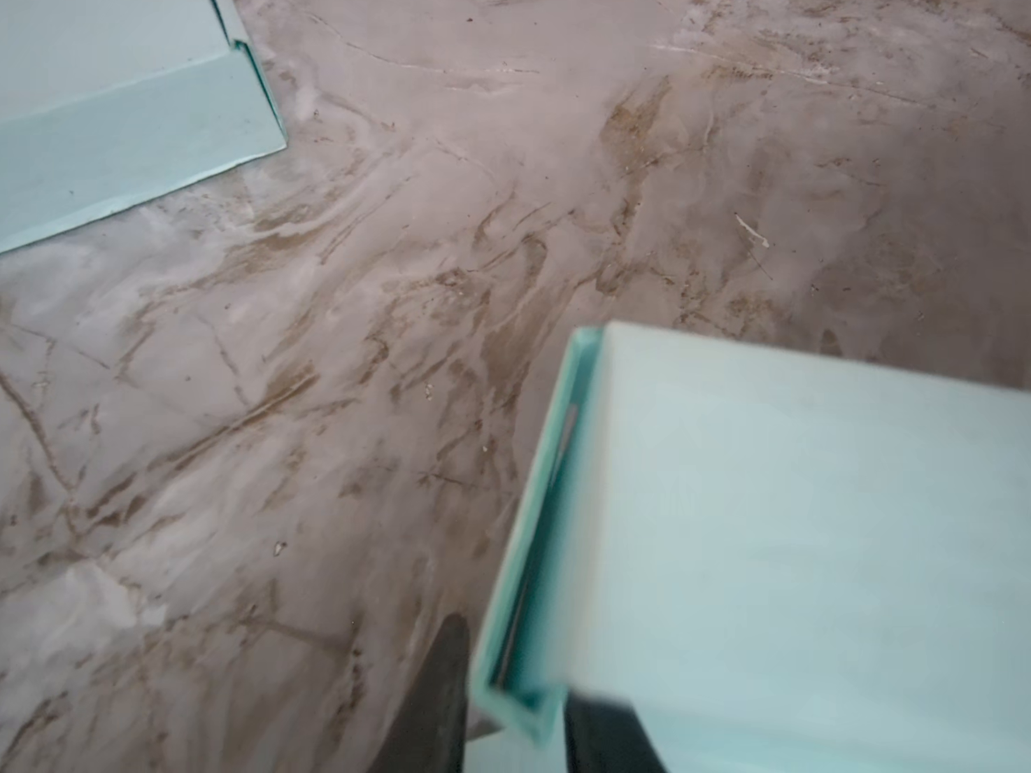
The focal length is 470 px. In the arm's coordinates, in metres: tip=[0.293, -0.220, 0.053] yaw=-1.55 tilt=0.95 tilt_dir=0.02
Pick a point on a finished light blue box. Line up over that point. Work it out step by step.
Finished light blue box: at (58, 86)
Spot straight below the gripper: (509, 646)
Gap right in the image ≈ -0.161 m
Gap up in the image ≈ 0.166 m
Image right, in the arm's axes = (cos(yaw), sin(yaw)) = (cos(-1.55), sin(-1.55)) = (0.021, -1.000)
Image up, in the arm's axes = (-sin(yaw), cos(yaw)) = (1.000, 0.021)
Move = gap right × image right + gap up × image up = -0.161 × (0.021, -1.000) + 0.166 × (1.000, 0.021) = (0.163, 0.164) m
New position = tip + move = (0.293, -0.220) + (0.163, 0.164) = (0.456, -0.056) m
Distance to move = √(0.163² + 0.164²) = 0.231 m
Lined up before moving (within 0.02 m)? 0.231 ≥ 0.02, so no
